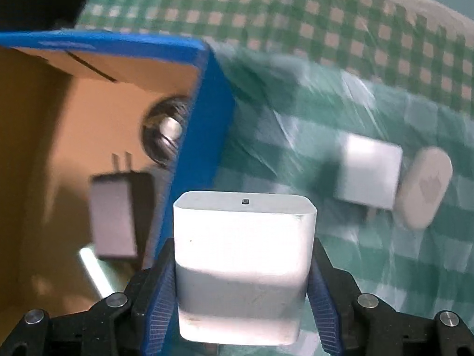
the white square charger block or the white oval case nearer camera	the white square charger block
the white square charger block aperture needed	47 mm
